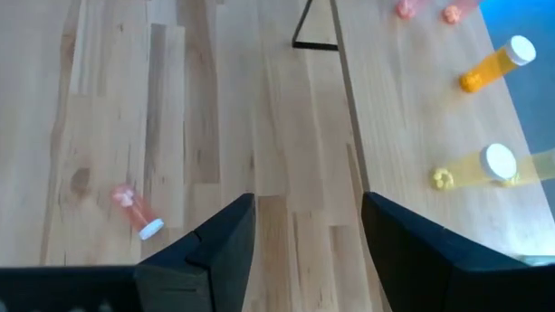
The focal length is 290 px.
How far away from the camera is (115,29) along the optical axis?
0.39 meters

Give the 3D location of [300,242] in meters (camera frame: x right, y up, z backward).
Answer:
(0.028, -0.108, -0.366)

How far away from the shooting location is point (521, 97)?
1.78m

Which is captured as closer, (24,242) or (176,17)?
(24,242)

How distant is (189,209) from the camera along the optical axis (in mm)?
347

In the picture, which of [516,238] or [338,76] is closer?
[516,238]

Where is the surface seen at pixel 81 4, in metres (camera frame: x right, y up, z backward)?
(-0.259, 0.201, -0.391)

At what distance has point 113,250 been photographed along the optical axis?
31.7 centimetres

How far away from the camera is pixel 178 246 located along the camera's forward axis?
67 mm

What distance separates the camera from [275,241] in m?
0.36

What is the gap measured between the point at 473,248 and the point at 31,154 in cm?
41.0

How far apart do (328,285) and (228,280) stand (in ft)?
1.06

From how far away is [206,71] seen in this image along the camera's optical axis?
40.4 centimetres

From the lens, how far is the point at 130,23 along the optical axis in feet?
1.31

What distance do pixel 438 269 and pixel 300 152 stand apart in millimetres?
341

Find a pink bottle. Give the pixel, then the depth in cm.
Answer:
(138, 212), 33.3 cm

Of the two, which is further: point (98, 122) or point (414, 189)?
point (98, 122)

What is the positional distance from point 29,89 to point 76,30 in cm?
9.6
